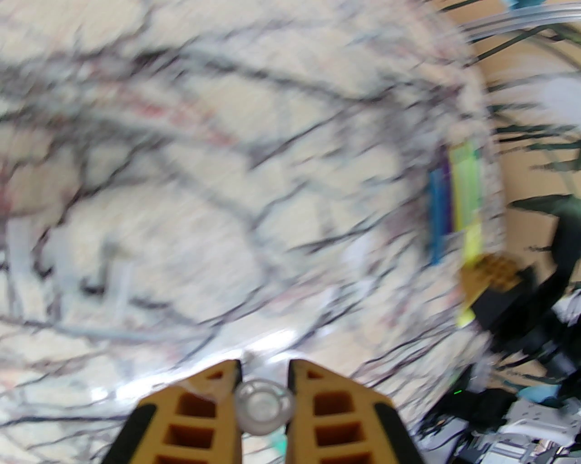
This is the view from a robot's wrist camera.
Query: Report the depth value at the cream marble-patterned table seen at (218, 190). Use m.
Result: 0.192 m.
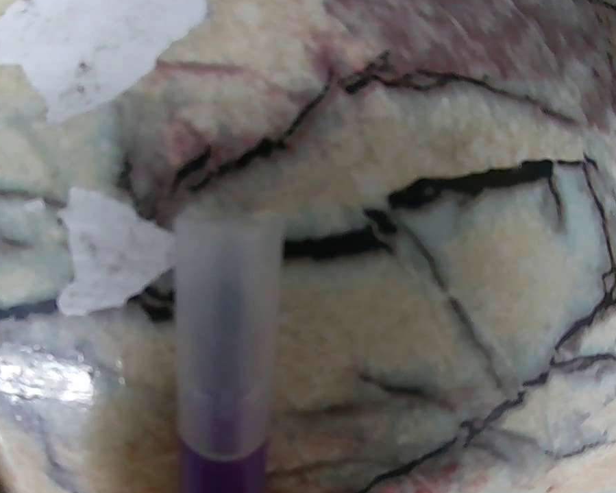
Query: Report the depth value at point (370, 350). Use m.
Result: 0.079 m.
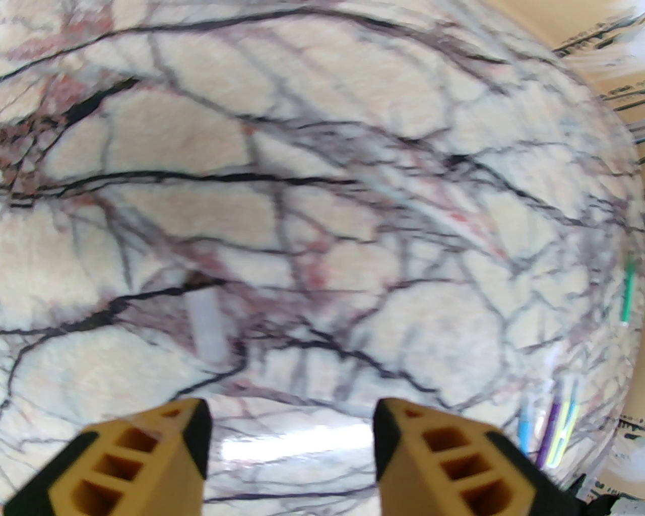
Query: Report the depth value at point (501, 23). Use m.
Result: 0.244 m.
